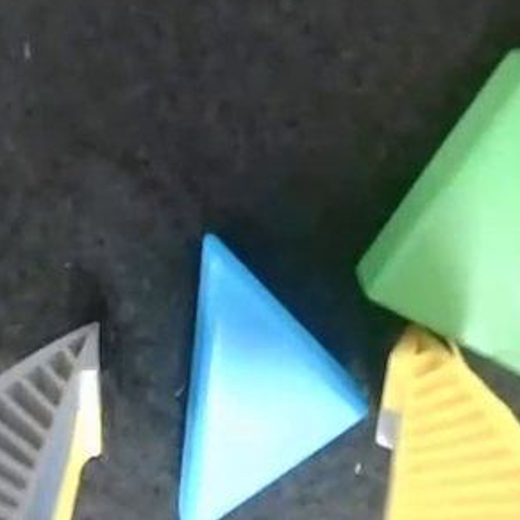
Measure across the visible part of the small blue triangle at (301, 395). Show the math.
Actual size ≈ 2.8 cm
Opposite edges: (189, 385), (365, 401)
Size in the image = √((365 - 189)² + (401 - 385)²) = 177 px
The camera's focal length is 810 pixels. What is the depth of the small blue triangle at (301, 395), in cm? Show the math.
Distance from the camera = focal length · actual size / size in the image = 810 · 2.8 / 177 = 12.8 cm
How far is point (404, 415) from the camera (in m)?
0.106
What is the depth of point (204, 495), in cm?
13.3
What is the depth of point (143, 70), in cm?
11.8
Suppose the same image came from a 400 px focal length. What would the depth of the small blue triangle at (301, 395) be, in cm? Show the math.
Distance from the camera = focal length · actual size / size in the image = 400 · 2.8 / 177 = 6.3 cm
